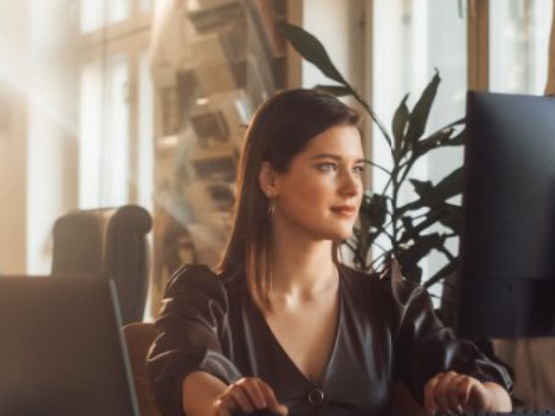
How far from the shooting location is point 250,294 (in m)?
2.56

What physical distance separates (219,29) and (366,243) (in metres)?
1.84

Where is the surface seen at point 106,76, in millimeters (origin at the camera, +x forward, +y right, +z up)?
(7290, -828, 634)

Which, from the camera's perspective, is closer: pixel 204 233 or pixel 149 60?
pixel 204 233

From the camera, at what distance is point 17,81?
308 inches

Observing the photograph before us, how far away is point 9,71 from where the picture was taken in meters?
7.94

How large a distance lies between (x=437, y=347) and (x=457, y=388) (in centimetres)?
28

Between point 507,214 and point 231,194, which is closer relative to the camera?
point 507,214

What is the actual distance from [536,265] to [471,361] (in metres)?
0.62

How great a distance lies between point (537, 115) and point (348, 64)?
283 centimetres

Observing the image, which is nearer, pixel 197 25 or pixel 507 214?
pixel 507 214

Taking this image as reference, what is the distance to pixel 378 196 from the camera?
361cm

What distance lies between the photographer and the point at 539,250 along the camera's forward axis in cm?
201

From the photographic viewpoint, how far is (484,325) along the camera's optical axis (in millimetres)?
1997

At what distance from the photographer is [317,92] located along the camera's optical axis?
2.79 m

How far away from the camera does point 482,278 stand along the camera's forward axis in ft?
6.51

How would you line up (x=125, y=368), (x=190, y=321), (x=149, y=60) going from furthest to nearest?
(x=149, y=60) > (x=190, y=321) > (x=125, y=368)

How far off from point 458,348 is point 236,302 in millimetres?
409

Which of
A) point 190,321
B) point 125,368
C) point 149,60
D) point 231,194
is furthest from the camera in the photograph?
point 149,60

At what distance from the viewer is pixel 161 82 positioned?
5963 millimetres

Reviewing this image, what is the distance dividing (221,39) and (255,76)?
0.99ft

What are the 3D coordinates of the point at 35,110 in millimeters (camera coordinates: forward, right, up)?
(7633, -1223, 493)

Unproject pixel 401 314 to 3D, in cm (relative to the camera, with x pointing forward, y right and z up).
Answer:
(264, 22, -19)
